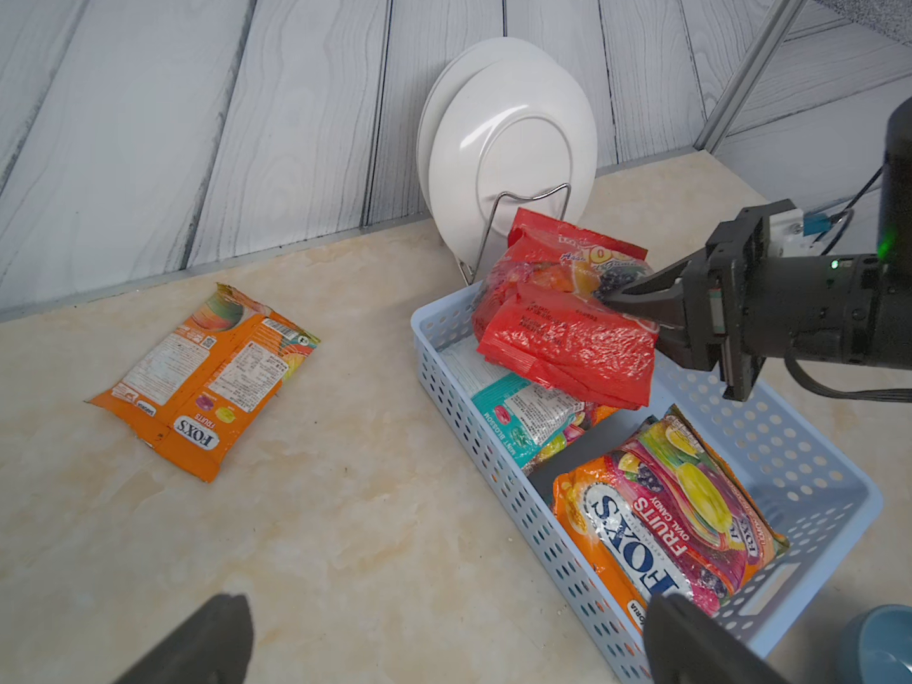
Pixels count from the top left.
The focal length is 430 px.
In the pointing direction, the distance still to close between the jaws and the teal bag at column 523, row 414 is 25.3 centimetres.
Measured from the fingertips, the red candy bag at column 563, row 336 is 23.2 centimetres away.
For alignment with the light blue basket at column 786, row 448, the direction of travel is right.
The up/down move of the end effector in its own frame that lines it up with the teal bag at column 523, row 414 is 12.0 centimetres down.
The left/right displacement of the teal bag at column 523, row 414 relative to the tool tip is 7.9 centimetres to the right.
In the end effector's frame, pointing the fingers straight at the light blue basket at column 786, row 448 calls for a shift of 31.7 centimetres to the right and 14.9 centimetres down.
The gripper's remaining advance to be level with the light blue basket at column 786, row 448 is 24.6 centimetres.
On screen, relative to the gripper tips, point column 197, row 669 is lower.
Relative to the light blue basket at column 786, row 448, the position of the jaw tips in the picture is lower.
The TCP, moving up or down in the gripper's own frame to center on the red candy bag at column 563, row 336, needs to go 3.2 centimetres down.
